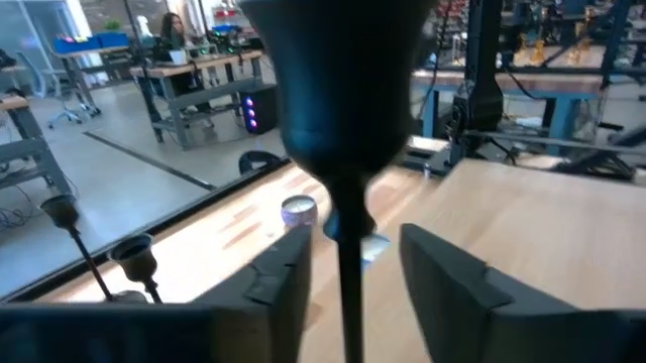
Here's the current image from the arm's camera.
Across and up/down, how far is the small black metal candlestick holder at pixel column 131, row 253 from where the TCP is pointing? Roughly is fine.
17 centimetres left, 9 centimetres down.
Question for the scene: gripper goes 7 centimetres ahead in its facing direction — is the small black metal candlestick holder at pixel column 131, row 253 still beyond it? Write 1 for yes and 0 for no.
1
